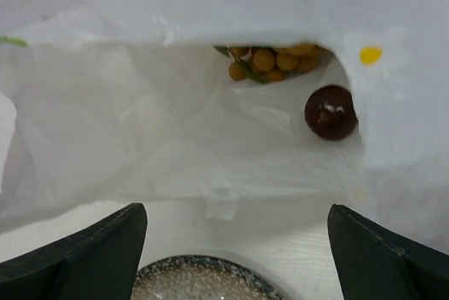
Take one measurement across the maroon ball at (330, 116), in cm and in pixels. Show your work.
Real size: about 5.1 cm
Edges: (323, 87), (336, 140)
Apparent size = sqrt((336 - 323)^2 + (140 - 87)^2) = 55 px
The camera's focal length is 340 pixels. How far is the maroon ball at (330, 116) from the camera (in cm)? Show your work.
Depth = focal length * real size / apparent size = 340 * 5.1 / 55 = 31.5 cm
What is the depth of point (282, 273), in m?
0.324
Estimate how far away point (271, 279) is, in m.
0.326
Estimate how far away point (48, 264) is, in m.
0.080
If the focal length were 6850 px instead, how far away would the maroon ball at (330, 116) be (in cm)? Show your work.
Depth = focal length * real size / apparent size = 6850 * 5.1 / 55 = 635.2 cm
